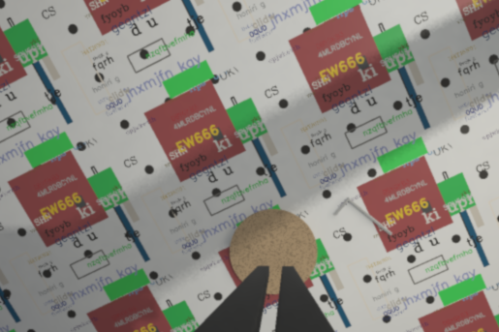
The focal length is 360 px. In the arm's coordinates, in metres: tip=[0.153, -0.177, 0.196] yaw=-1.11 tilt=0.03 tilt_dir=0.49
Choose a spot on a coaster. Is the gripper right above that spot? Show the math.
Coaster: pixel (273, 246)
Going straight down, the gripper lands at: (287, 194)
Offset right in the picture ≈ -0.013 m
Offset up in the picture ≈ -0.051 m
Picture right, in the arm's axes = (cos(yaw), sin(yaw)) = (cos(-1.11), sin(-1.11)) = (0.445, -0.896)
Picture up, in the arm's axes = (-sin(yaw), cos(yaw)) = (0.896, 0.445)
Move = offset right * picture right + offset up * picture up = -0.013 * (0.445, -0.896) + (-0.051) * (0.896, 0.445) = (-0.051, -0.011) m
Goal = tip + move = (0.153, -0.177) + (-0.051, -0.011) = (0.102, -0.188) m
Distance to move = sqrt((-0.051)^2 + (-0.011)^2) = 0.052 m
Lined up (within 0.02 m)? 0.052 >= 0.02, so no
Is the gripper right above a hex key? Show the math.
Hex key: pixel (362, 211)
Going straight down, the gripper lands at: (287, 194)
Offset right in the picture ≈ 0.074 m
Offset up in the picture ≈ -0.015 m
Picture right, in the arm's axes = (cos(yaw), sin(yaw)) = (cos(-1.11), sin(-1.11)) = (0.445, -0.896)
Picture up, in the arm's axes = (-sin(yaw), cos(yaw)) = (0.896, 0.445)
Move = offset right * picture right + offset up * picture up = 0.074 * (0.445, -0.896) + (-0.015) * (0.896, 0.445) = (0.019, -0.073) m
Goal = tip + move = (0.153, -0.177) + (0.019, -0.073) = (0.172, -0.250) m
Distance to move = sqrt(0.019^2 + (-0.073)^2) = 0.075 m
Lined up (within 0.02 m)? 0.075 >= 0.02, so no
